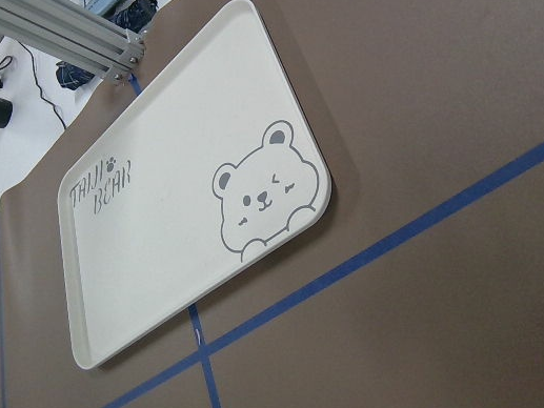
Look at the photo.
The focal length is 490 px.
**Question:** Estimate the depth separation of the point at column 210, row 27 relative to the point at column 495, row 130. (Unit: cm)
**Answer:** 20.1 centimetres

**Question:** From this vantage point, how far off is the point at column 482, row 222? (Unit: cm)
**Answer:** 30.9 centimetres

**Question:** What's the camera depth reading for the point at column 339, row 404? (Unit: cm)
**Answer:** 34.8 centimetres

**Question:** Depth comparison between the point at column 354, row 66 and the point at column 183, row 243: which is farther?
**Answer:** The point at column 183, row 243

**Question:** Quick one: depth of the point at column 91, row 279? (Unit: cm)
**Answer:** 58.3 centimetres

